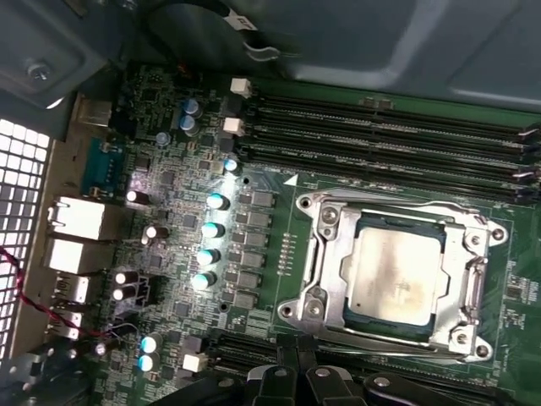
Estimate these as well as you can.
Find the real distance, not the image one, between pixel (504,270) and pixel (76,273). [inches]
About 8.0 inches, straight-line.
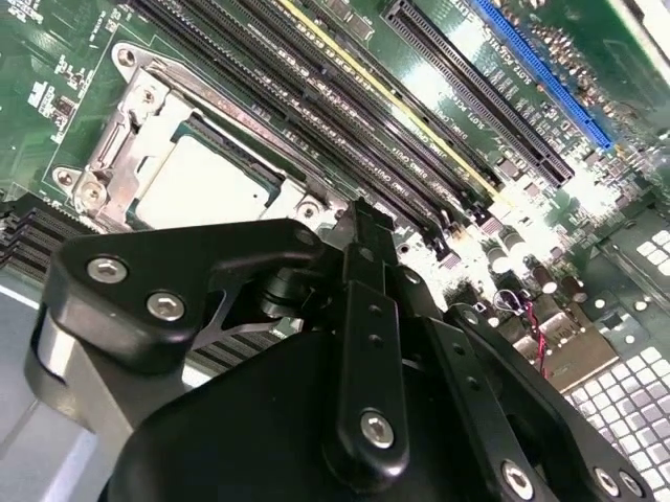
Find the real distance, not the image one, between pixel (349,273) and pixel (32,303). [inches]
About 6.4 inches, straight-line.
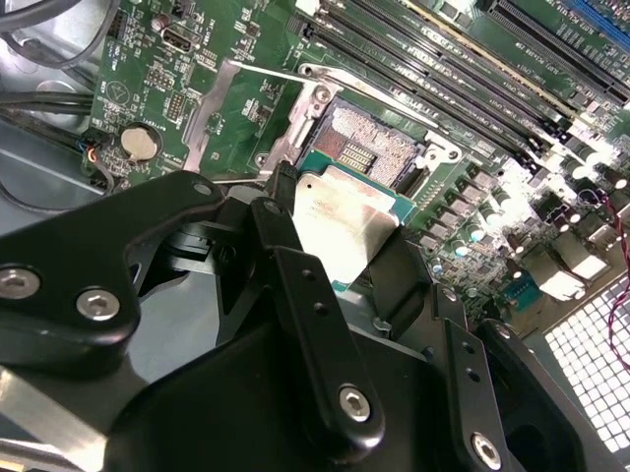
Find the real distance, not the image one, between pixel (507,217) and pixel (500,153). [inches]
About 1.8 inches, straight-line.
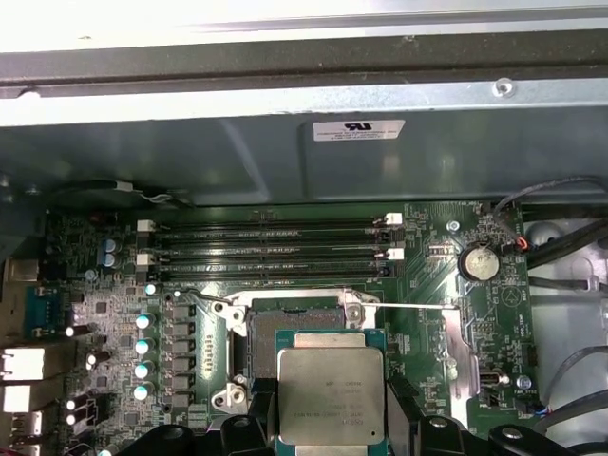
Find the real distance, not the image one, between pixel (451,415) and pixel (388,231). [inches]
About 4.5 inches, straight-line.
